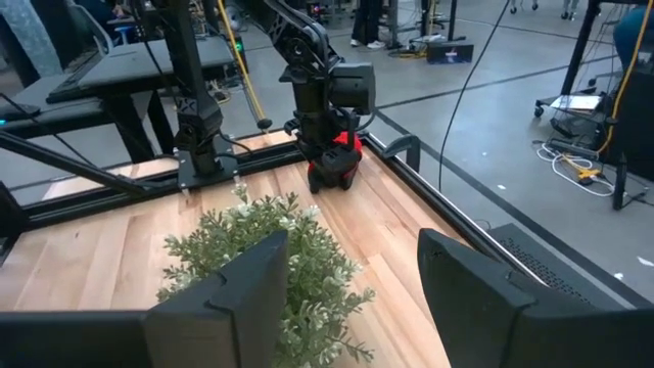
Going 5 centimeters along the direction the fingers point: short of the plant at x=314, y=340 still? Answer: yes
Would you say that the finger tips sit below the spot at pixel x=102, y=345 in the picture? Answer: no
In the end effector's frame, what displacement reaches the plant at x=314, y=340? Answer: left: 2 centimeters; down: 13 centimeters; forward: 9 centimeters
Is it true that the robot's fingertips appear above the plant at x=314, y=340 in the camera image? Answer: yes
